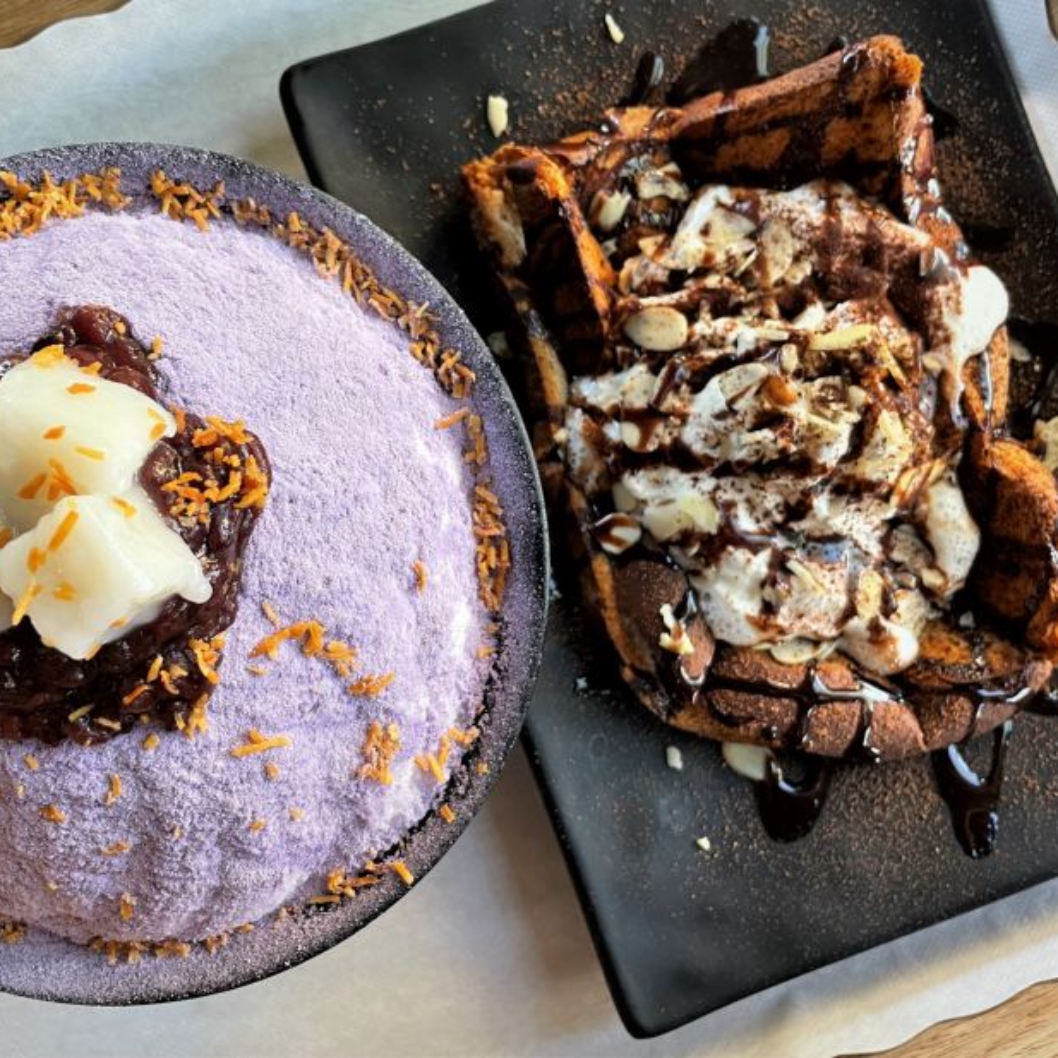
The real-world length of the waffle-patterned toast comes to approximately 0.168 m.
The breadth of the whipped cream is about 0.095 m.
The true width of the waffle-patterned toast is 0.117 m.
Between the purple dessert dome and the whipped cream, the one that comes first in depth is the purple dessert dome.
